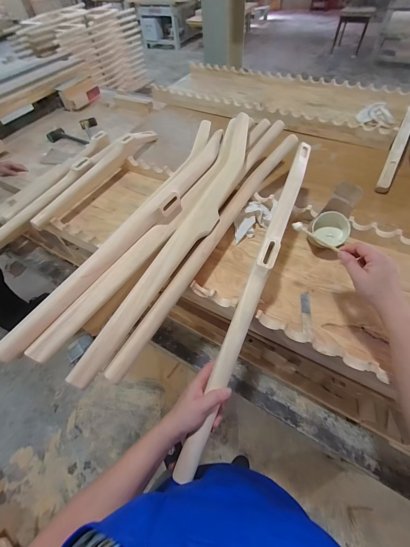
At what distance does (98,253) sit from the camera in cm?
47.5

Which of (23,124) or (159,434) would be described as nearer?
(159,434)

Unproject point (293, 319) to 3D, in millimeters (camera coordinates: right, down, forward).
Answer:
(177, 93, 502)

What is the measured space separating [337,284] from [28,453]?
5.055 ft

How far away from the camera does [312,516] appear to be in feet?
3.41

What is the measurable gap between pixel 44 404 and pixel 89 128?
5.071ft

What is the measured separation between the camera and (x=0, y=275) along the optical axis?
4.155 feet

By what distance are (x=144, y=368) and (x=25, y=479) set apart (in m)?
0.68

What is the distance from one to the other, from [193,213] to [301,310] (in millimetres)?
311

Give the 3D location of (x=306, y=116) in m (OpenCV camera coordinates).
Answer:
(0.375, -0.580, 0.896)

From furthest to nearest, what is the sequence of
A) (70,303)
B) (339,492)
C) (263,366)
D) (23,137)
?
1. (23,137)
2. (339,492)
3. (263,366)
4. (70,303)

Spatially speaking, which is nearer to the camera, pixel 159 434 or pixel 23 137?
pixel 159 434

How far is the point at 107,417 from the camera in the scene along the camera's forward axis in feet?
4.11

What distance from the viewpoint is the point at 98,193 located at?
81.4 cm

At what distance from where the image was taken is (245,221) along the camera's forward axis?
25.83 inches

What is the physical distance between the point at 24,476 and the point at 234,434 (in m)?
0.98

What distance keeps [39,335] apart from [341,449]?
645 millimetres

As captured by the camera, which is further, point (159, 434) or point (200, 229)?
point (200, 229)

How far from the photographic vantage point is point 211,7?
5.107ft

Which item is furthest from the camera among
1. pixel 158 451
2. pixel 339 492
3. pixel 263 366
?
pixel 339 492

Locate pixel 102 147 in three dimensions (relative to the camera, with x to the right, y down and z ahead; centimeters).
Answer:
(-34.9, -42.9, 81.9)

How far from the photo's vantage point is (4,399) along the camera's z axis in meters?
1.31

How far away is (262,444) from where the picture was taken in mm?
1178
